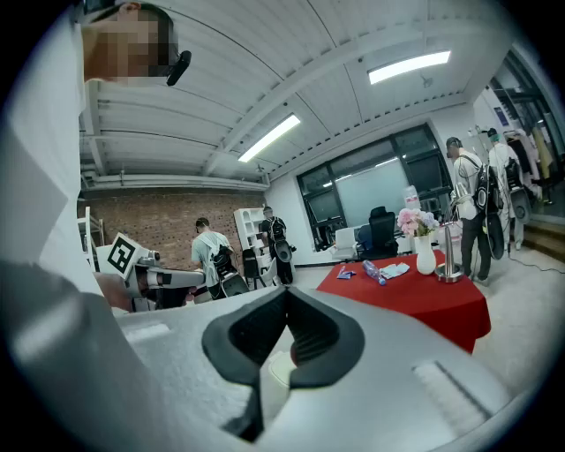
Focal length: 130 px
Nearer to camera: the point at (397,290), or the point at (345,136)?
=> Closer: the point at (397,290)
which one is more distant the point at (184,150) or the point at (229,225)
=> The more distant is the point at (229,225).
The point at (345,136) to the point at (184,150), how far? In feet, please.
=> 10.8 ft
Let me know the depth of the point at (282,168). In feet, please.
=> Maybe 11.8 ft.
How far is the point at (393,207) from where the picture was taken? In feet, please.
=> 8.2 ft, roughly.
